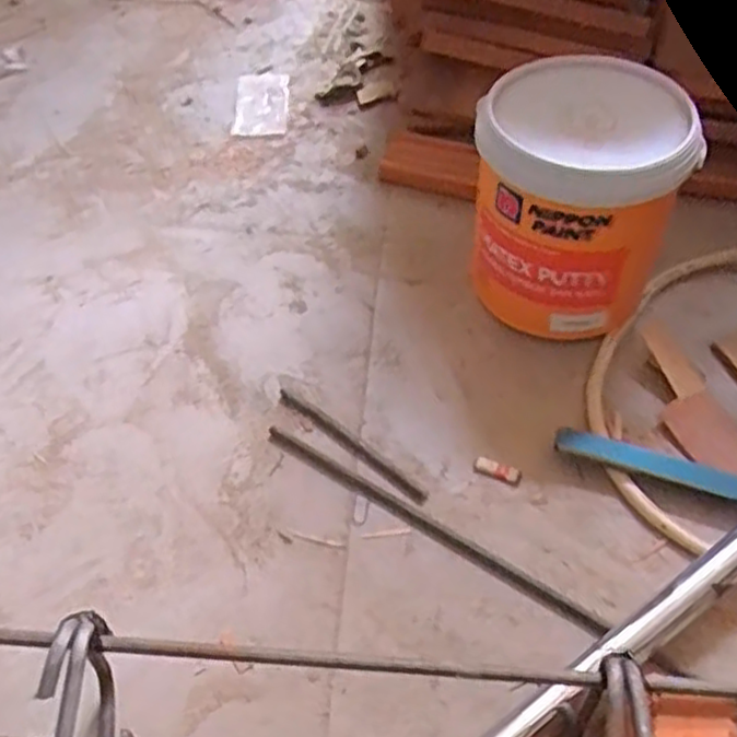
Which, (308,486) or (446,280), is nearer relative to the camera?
(308,486)

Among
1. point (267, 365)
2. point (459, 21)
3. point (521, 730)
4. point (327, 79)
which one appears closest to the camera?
point (521, 730)

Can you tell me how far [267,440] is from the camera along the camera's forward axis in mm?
583

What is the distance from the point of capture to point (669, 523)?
543 mm

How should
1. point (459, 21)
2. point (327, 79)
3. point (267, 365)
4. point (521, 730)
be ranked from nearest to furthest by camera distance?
point (521, 730) → point (267, 365) → point (459, 21) → point (327, 79)

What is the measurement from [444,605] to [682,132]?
0.360 metres

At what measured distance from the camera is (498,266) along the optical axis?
62.7cm

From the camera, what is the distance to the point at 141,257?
27.47 inches

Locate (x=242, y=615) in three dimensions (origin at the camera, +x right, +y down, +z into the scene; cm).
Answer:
(-8.2, 16.0, 50.1)

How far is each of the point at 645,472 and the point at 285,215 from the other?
395 mm

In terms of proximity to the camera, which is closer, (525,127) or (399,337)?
(525,127)

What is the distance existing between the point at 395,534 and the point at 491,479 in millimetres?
83

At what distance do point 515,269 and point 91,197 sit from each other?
16.38 inches

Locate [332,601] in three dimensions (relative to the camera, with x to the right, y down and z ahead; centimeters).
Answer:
(-2.3, 15.4, 50.9)

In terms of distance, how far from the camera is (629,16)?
0.733 metres

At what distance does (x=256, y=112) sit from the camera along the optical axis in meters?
0.822

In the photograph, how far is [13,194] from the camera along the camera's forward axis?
74.6cm

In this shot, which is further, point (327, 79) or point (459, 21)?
point (327, 79)

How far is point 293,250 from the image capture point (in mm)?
702

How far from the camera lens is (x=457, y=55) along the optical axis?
2.518 ft

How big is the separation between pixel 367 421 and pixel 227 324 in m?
0.158

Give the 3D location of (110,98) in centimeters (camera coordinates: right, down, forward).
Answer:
(-27.9, -29.2, 83.4)

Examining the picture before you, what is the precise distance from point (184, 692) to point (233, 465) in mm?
161
